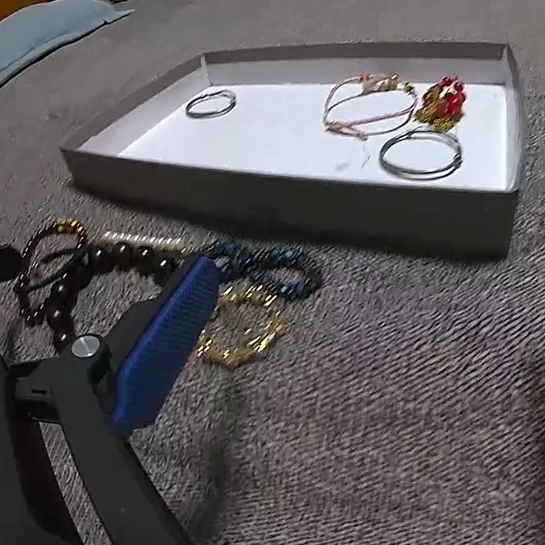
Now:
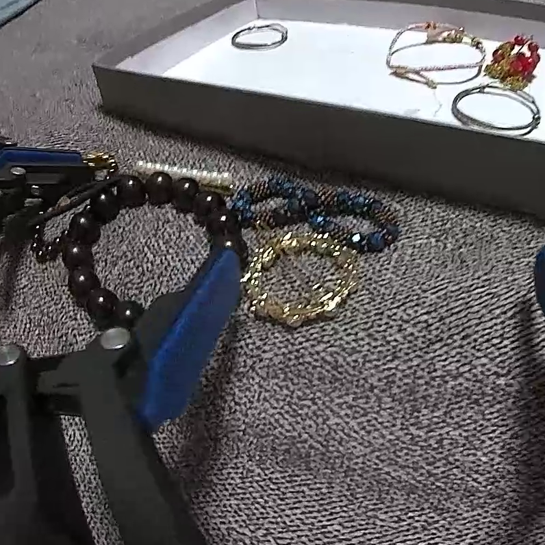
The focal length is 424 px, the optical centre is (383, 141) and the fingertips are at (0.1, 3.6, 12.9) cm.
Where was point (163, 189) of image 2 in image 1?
[126, 257]
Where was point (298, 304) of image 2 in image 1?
[236, 348]
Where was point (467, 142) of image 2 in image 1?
[383, 193]
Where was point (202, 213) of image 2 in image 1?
[158, 276]
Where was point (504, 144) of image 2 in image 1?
[414, 192]
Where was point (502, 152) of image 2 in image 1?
[414, 199]
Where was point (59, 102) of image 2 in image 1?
[34, 179]
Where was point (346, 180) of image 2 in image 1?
[282, 236]
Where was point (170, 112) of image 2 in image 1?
[131, 188]
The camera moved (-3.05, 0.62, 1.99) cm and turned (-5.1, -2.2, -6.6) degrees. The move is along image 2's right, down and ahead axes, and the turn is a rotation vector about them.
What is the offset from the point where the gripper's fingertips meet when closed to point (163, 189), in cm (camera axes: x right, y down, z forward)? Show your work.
Match in image 1: (126, 257)
Lens distortion: too large to triangulate
Depth ≈ 16.6 cm
Right of the camera ≈ -9.5 cm
Down from the camera ≈ 2.1 cm
From the fingertips = (right, down, depth) - fingertips = (-9.5, 2.1, 16.6) - (0.1, 3.6, 12.9) = (-9.6, -1.5, 3.7) cm
If I closed now, would that point be between the fingertips? no
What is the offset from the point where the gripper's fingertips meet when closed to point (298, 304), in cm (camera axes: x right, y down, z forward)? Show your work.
Match in image 1: (236, 348)
Lens distortion: too large to triangulate
Depth ≈ 13.0 cm
Right of the camera ≈ -2.8 cm
Down from the camera ≈ 5.4 cm
From the fingertips = (right, down, depth) - fingertips = (-2.8, 5.4, 13.0) - (0.1, 3.6, 12.9) = (-2.9, 1.8, 0.1) cm
If I closed now, would that point be between the fingertips? maybe
